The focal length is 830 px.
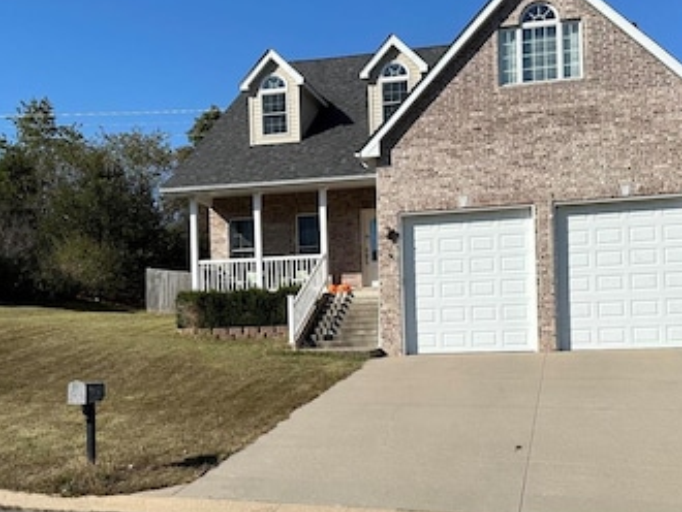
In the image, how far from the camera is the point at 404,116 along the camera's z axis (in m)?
17.1

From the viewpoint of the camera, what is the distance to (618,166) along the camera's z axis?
15948 mm

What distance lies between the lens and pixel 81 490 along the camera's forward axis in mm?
8072

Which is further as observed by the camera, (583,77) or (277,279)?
(277,279)

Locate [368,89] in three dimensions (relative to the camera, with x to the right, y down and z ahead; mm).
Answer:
(762, -4441, 22987)

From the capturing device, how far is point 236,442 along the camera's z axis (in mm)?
9979

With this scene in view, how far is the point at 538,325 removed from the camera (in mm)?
15977

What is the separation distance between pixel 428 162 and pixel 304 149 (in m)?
6.82

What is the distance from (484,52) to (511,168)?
2.41 m

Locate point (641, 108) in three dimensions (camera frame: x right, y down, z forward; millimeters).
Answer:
(5682, -2762, 16027)

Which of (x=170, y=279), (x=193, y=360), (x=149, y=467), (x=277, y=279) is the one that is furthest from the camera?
(x=170, y=279)

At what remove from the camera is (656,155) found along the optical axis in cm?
1579

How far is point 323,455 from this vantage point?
370 inches

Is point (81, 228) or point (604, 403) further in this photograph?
point (81, 228)

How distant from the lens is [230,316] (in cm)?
1824

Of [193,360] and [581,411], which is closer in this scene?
[581,411]

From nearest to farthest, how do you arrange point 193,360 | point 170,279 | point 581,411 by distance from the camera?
point 581,411 < point 193,360 < point 170,279

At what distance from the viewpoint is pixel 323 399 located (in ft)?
40.7

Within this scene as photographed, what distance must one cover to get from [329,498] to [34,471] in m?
3.26

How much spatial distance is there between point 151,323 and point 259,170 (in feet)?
16.3

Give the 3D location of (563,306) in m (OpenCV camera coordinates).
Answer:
(4.29, 0.99, 16.04)

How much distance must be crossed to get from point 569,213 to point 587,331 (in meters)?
2.30

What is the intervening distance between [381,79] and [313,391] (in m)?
12.1
